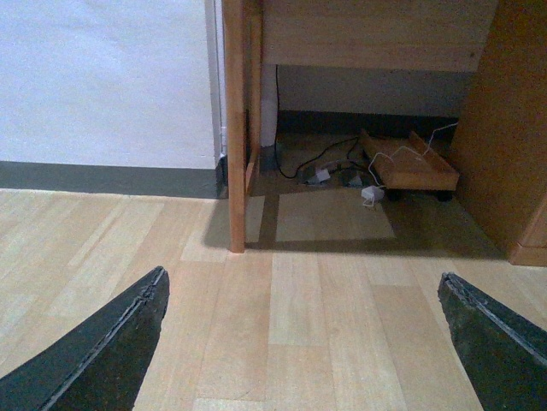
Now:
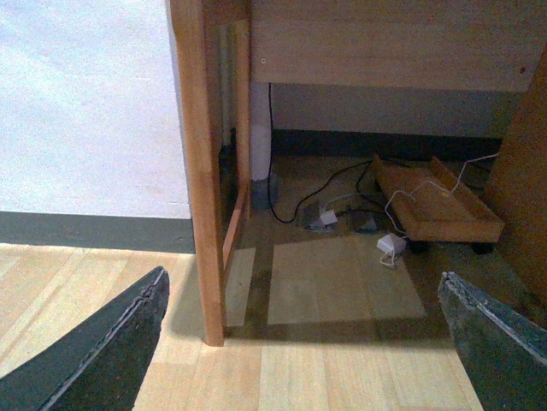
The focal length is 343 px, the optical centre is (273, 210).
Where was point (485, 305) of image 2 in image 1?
on the gripper
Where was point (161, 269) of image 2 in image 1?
on the gripper
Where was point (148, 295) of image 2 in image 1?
on the gripper
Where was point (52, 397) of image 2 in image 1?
on the gripper
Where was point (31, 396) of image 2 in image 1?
on the gripper
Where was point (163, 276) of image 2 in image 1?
on the gripper
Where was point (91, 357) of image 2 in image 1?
on the gripper
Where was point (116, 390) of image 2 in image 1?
on the gripper
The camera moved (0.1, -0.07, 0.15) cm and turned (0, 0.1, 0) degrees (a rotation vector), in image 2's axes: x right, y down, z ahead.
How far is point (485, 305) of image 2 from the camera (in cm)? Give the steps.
Same point in image 1: it moves with the camera, so can't triangulate
Depth: about 8.4 cm
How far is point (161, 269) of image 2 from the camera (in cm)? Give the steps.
Same point in image 1: it moves with the camera, so can't triangulate
Depth: about 9.8 cm
